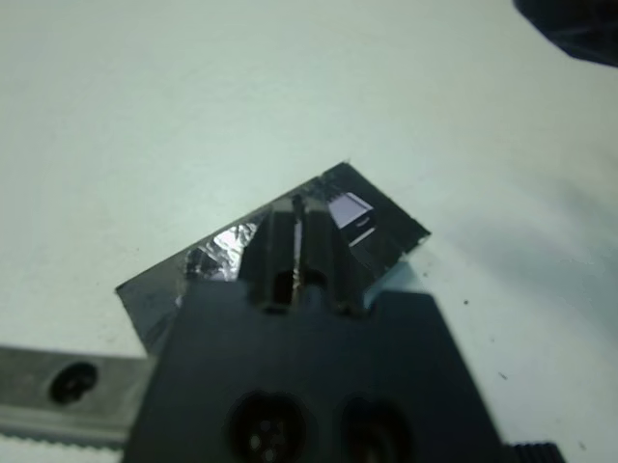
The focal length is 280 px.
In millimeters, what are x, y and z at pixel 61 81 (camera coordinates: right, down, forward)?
(-167, -110, 202)

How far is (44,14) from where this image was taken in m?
0.259

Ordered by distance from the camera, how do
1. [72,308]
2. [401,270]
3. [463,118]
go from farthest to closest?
[463,118] → [401,270] → [72,308]

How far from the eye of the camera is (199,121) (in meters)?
0.193

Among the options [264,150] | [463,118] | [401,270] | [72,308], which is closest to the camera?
[72,308]

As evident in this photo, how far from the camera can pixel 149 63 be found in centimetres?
22.4

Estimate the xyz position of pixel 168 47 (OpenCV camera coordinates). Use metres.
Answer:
(-0.105, -0.157, 0.240)

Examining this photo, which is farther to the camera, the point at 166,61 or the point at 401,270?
the point at 166,61

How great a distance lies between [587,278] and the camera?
0.155 metres

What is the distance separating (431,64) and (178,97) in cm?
23.5

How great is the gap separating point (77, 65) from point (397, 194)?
10.05 inches

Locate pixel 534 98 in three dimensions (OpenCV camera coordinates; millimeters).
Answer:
(222, -123, 257)

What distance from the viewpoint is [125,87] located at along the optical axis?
204mm

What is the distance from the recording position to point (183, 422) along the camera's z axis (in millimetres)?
38

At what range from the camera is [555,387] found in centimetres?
12.2

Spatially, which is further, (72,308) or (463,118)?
(463,118)

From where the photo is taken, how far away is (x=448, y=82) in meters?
0.256

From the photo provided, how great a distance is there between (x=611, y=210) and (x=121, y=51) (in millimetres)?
385

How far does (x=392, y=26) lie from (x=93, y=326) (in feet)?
1.249

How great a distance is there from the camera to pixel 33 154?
16.1 cm

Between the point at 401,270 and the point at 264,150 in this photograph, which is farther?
the point at 264,150

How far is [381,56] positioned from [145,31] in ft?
0.716

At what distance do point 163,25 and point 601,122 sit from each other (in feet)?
1.349
